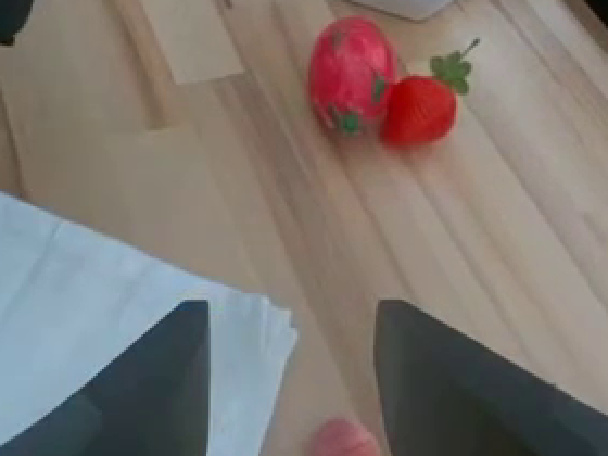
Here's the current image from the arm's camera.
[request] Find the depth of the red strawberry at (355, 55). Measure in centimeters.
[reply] about 36.4 cm
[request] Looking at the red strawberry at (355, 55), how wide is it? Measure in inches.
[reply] about 1.7 in
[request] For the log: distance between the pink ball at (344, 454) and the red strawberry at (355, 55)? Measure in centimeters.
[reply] about 19.6 cm
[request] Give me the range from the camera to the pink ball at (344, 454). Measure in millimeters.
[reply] about 280 mm
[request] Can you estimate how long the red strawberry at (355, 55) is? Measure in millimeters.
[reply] about 62 mm
